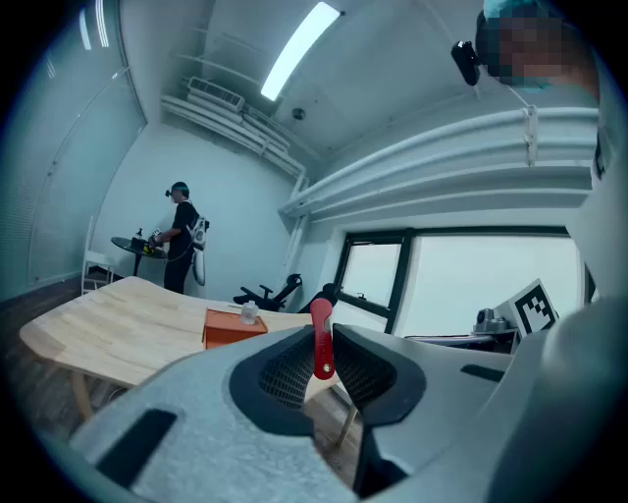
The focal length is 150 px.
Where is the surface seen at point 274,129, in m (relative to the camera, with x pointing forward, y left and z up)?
(1.977, 0.707, 2.013)

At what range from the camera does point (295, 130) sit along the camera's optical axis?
205.5 cm

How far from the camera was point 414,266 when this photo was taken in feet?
4.222

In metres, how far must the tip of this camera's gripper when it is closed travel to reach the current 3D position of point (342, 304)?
1.852

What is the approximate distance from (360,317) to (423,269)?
0.844 m

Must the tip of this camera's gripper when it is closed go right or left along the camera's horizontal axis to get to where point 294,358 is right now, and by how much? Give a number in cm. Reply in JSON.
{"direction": "left", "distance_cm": 2.0}

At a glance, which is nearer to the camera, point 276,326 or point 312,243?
point 276,326

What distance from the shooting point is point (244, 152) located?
2141 millimetres

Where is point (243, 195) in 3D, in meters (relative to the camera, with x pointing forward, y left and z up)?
(2.188, 1.195, 0.911)

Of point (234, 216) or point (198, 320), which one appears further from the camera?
point (234, 216)

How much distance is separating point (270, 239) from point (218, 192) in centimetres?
113.4

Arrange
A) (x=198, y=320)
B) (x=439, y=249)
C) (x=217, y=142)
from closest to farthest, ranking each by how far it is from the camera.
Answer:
(x=198, y=320)
(x=439, y=249)
(x=217, y=142)

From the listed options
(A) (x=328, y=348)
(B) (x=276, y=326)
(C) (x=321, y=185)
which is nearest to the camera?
(A) (x=328, y=348)

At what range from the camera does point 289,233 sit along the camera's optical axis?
8.769 feet

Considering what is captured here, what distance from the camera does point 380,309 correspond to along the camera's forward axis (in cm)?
140.3

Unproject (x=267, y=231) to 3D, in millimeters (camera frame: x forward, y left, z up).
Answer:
(2438, 850, 351)

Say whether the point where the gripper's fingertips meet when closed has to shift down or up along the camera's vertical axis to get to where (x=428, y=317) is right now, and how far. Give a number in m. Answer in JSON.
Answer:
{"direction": "down", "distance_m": 0.522}

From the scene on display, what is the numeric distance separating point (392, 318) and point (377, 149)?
6.498ft

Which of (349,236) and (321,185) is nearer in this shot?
(321,185)

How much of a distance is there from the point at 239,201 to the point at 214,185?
0.483 m

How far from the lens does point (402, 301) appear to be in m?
1.246

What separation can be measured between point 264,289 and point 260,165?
211.6 cm

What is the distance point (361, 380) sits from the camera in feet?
0.210

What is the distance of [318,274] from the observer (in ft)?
6.307

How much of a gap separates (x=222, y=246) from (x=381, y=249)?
222.0 cm

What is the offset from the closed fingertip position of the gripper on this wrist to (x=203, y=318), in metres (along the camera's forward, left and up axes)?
(0.436, 0.525, -0.251)

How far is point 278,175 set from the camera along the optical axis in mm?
2509
